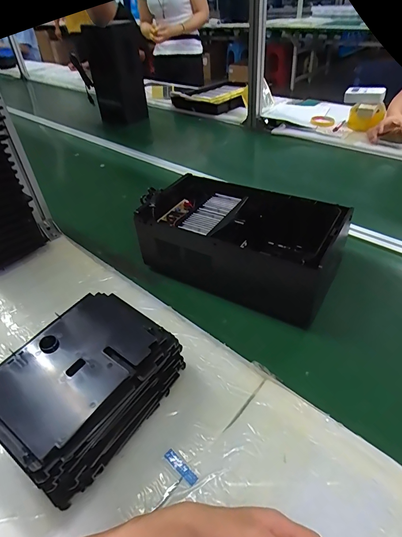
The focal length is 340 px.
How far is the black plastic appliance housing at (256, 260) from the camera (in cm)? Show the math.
Edge pixels: (134, 215), (339, 266)
Actual size ≈ 40.2 cm
Size in the image = √((339 − 134)² + (266 − 215)²) = 211 px
Distance = focal length × actual size ÷ size in the image = 340 × 40.2 ÷ 211 = 64.8 cm
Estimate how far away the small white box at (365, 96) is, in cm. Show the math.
Edge pixels: (344, 95), (385, 95)
Actual size ≈ 14.1 cm
Size in the image = 385 − 344 = 41 px
Distance = focal length × actual size ÷ size in the image = 340 × 14.1 ÷ 41 = 116.9 cm
